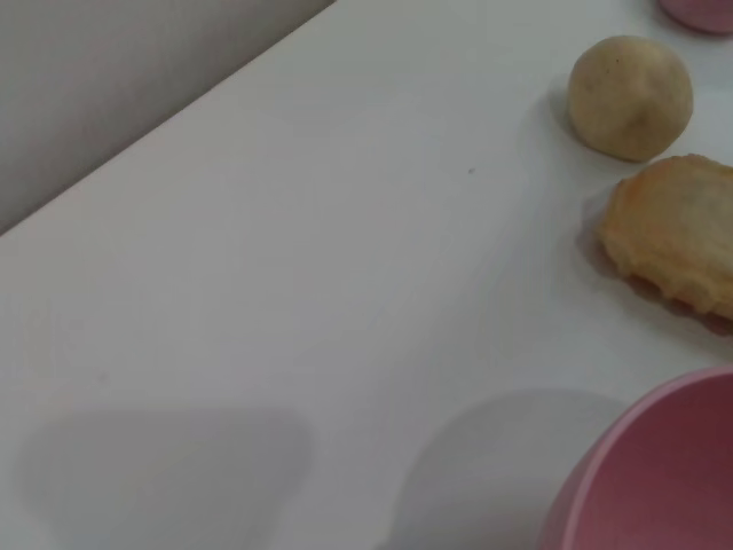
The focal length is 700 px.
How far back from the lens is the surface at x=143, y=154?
35.4 cm
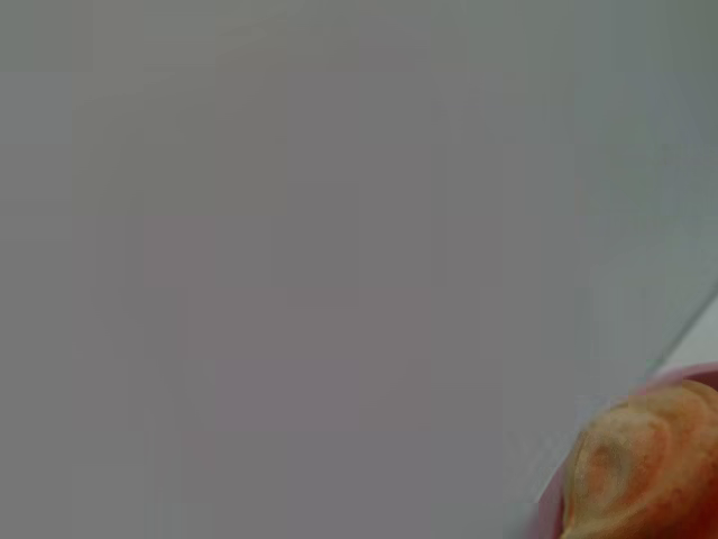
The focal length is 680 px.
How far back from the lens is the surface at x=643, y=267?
52.7 cm
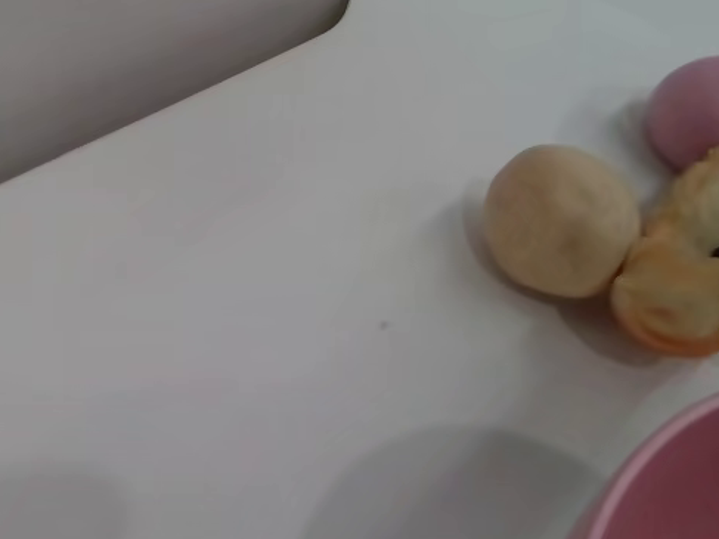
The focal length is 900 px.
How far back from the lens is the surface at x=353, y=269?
36.5 cm
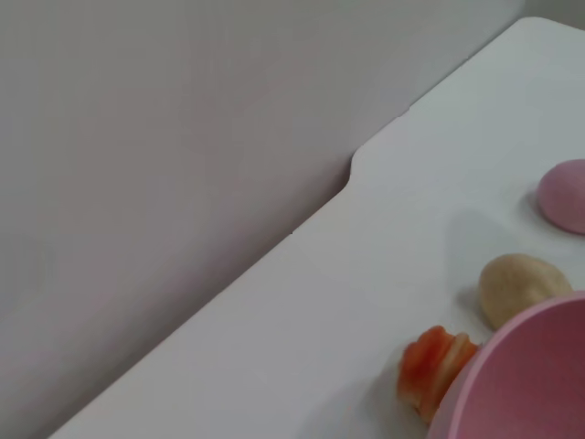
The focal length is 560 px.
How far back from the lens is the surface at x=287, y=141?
43.9 cm
